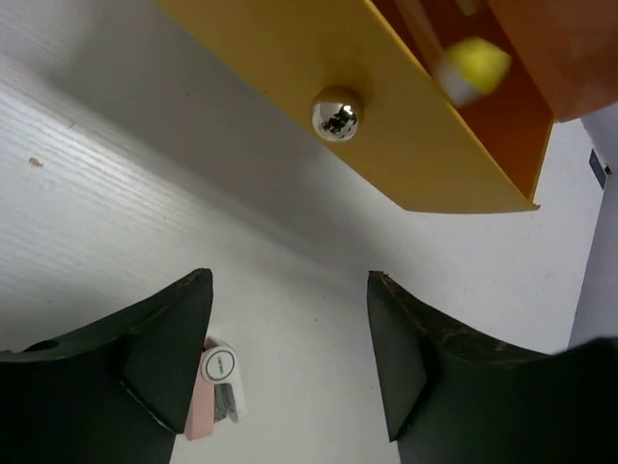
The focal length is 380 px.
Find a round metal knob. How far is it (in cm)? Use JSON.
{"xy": [338, 106], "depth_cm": 15.2}
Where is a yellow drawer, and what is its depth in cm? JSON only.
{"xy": [294, 48], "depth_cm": 14.2}
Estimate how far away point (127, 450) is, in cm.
8.2
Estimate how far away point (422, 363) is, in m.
0.079
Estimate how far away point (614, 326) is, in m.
0.702
